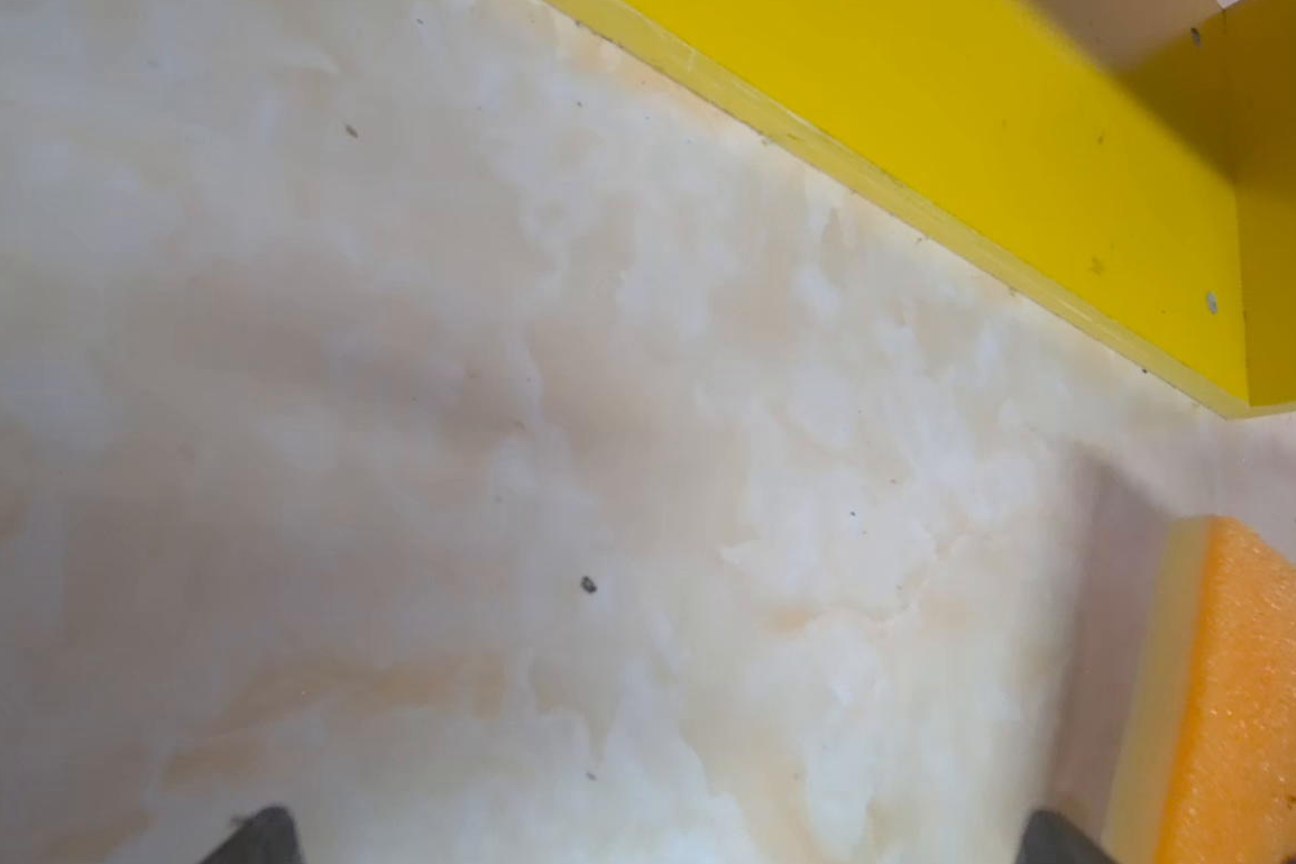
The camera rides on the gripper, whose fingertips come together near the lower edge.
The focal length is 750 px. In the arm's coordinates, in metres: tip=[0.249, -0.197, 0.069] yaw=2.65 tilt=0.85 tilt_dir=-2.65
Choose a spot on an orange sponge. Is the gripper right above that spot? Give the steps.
Orange sponge: at (1229, 780)
Spot straight below the gripper: (470, 767)
Error right in the picture ≈ 0.204 m
Error up in the picture ≈ -0.019 m
Picture right, in the arm's axes = (cos(yaw), sin(yaw)) = (cos(2.65), sin(2.65)) = (-0.882, 0.472)
Picture up, in the arm's axes = (-sin(yaw), cos(yaw)) = (-0.472, -0.882)
Move = error right × picture right + error up × picture up = 0.204 × (-0.882, 0.472) + (-0.019) × (-0.472, -0.882) = (-0.171, 0.113) m
New position = tip + move = (0.249, -0.197) + (-0.171, 0.113) = (0.078, -0.084) m
Length of the move = √((-0.171)² + 0.113²) = 0.205 m
Lined up (within 0.02 m)? 0.205 ≥ 0.02, so no
